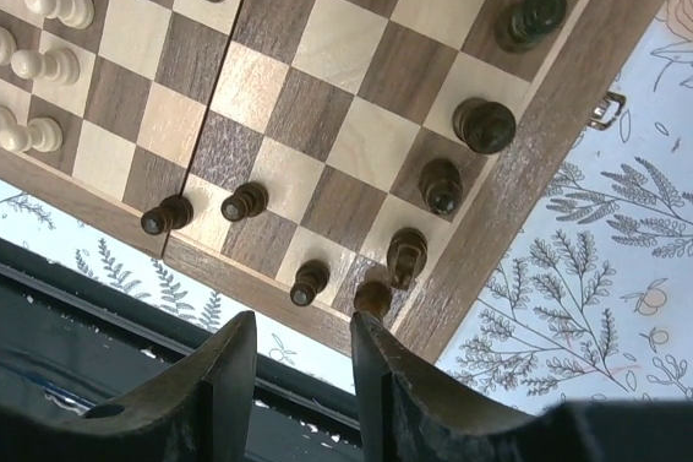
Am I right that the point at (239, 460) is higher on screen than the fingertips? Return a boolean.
false
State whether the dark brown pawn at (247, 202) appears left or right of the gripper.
left
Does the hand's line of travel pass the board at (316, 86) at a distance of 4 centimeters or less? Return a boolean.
true
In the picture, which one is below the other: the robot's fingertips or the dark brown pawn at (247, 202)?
the robot's fingertips
